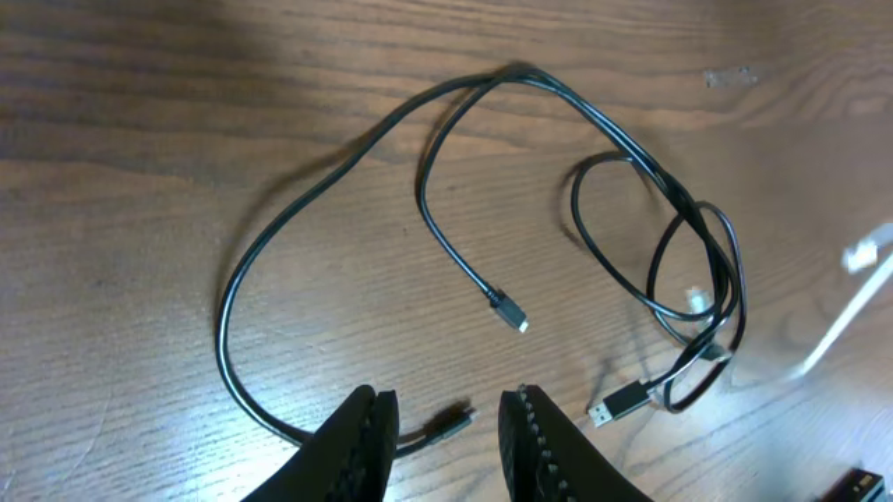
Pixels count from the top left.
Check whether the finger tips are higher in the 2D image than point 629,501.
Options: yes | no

yes

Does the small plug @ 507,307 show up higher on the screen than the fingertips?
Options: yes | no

yes

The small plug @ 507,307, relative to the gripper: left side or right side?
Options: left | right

right

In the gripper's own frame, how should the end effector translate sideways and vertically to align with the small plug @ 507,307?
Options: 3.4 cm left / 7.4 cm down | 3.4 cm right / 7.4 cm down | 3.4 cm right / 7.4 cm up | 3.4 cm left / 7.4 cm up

3.4 cm right / 7.4 cm down

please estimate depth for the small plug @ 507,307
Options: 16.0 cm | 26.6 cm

26.6 cm

